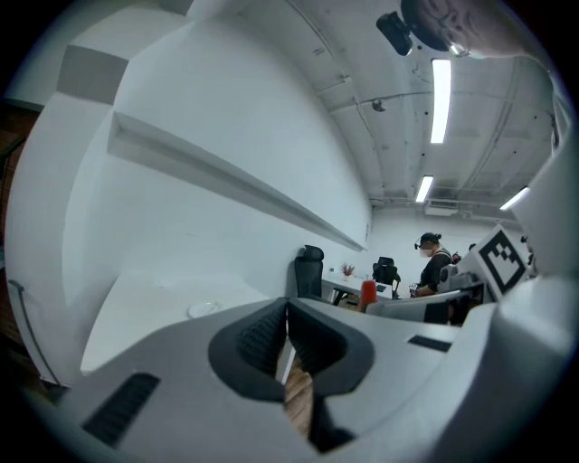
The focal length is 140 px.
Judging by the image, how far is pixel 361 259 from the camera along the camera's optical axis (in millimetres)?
4092

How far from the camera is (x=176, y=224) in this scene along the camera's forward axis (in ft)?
2.037

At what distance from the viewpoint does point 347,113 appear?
60.41 inches

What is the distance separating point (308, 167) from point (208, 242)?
109.2 centimetres

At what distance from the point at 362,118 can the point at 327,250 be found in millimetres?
2001

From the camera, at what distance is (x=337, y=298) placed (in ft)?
4.683

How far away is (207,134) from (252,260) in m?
0.882

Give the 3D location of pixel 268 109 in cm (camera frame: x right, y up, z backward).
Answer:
(-16.0, 90.9, -81.1)

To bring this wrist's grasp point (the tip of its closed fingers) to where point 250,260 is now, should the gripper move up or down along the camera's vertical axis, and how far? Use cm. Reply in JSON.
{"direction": "down", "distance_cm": 17.1}

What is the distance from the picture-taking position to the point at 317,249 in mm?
1553

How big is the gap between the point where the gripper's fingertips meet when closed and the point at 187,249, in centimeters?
81.7

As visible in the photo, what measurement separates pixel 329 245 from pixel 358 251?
7.156ft

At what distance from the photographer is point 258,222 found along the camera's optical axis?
3.421ft

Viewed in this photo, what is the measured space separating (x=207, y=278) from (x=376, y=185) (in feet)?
13.201

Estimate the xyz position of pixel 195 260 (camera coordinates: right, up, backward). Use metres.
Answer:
(-0.556, -0.174, -0.708)

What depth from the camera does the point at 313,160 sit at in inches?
51.60

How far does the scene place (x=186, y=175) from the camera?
632 mm

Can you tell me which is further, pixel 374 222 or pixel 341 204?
pixel 374 222

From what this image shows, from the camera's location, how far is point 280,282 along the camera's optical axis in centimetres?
129.1

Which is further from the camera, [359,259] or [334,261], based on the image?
[359,259]

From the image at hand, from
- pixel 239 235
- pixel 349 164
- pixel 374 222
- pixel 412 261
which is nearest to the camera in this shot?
pixel 239 235

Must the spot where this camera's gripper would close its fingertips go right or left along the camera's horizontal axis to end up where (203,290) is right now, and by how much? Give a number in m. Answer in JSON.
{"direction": "left", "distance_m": 0.470}

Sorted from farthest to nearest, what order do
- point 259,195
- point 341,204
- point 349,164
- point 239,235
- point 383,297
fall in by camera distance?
1. point 349,164
2. point 341,204
3. point 383,297
4. point 259,195
5. point 239,235

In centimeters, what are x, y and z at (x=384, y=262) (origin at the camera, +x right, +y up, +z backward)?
(211.9, -69.4, -264.4)

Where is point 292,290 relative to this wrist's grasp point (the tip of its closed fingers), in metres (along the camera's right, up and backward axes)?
(0.025, -0.606, -1.336)

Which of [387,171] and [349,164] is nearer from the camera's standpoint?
[349,164]

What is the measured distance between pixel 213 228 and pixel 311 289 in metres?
1.145
